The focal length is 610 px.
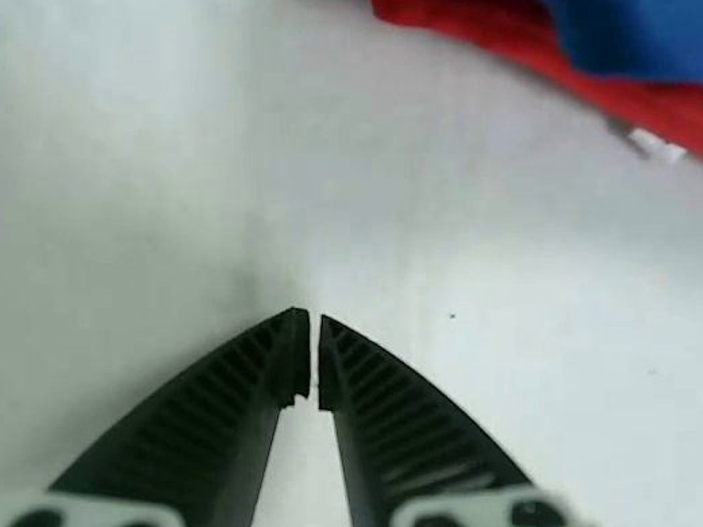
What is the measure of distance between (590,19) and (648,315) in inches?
3.57

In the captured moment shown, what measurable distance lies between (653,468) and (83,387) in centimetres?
13.3

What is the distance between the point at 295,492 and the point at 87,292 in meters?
0.059

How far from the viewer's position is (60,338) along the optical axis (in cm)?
11.7

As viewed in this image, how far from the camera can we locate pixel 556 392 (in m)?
0.145

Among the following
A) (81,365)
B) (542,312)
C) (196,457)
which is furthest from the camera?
(542,312)

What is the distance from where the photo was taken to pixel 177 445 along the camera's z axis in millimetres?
91

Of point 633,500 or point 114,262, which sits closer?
point 114,262

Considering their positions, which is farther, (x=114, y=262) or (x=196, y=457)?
(x=114, y=262)

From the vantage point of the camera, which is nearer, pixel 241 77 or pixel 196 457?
pixel 196 457

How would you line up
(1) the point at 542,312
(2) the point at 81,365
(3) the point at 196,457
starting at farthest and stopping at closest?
(1) the point at 542,312, (2) the point at 81,365, (3) the point at 196,457

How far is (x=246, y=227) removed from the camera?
0.408 ft

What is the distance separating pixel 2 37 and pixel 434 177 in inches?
3.50

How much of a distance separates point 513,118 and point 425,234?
33mm

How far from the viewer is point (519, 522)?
0.076 m

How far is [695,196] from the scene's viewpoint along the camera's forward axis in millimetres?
151

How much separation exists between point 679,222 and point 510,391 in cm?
5.9

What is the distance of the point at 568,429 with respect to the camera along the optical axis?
0.479ft

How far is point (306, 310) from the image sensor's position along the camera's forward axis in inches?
5.05

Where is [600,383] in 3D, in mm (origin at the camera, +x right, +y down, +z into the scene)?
(59, 28, 147)

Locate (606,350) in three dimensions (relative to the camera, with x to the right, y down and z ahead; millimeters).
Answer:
(61, 21, 147)

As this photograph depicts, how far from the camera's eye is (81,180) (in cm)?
11.6

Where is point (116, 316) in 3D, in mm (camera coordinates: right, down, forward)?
(-46, 10, 119)
